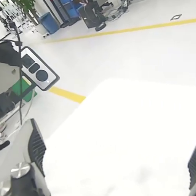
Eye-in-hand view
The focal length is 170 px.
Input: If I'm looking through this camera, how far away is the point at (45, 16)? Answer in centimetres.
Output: approx. 485.7 centimetres
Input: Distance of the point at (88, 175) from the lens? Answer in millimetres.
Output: approx. 360 millimetres
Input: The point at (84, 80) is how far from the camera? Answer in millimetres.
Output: approx. 2237 millimetres
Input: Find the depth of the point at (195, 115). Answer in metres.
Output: approx. 0.318 metres
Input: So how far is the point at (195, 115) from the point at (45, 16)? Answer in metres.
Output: approx. 5.267 metres
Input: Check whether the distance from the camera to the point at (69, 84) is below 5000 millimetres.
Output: yes
